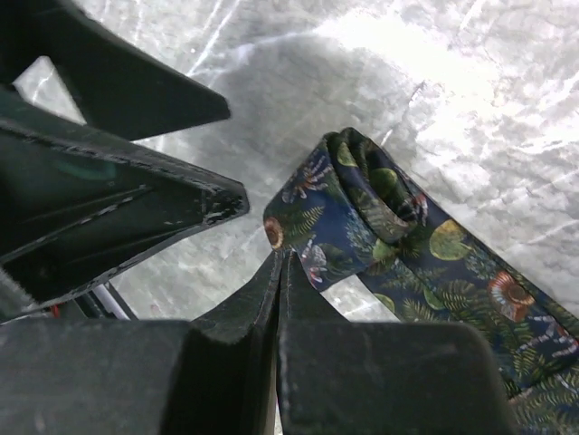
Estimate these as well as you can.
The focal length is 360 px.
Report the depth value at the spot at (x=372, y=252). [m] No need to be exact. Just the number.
0.16
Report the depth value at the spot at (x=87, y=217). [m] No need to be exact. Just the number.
0.12
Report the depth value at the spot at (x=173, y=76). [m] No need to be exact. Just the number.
0.19
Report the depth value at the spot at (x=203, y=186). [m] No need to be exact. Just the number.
0.13
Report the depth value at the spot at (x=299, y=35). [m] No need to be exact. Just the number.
0.21
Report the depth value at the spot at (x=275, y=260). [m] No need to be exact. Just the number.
0.13
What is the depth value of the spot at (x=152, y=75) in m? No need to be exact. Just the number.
0.18
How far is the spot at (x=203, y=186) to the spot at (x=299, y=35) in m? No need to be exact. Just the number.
0.13
